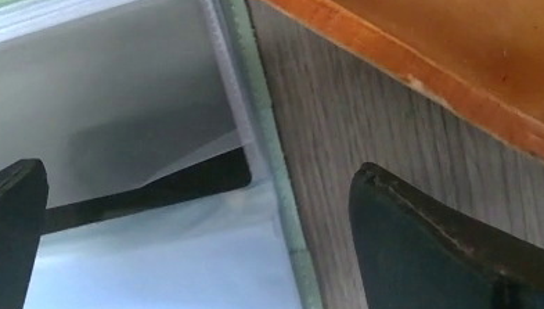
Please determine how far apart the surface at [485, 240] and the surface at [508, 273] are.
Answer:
0.015 metres
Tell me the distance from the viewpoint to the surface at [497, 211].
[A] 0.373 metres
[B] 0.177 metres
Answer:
[B] 0.177 metres
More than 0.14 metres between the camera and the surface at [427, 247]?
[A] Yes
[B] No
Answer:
[B] No
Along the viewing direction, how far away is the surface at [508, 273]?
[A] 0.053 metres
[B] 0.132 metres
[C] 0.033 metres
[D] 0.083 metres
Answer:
[D] 0.083 metres
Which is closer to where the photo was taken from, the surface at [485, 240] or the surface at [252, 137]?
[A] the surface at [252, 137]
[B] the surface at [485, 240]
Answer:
[B] the surface at [485, 240]
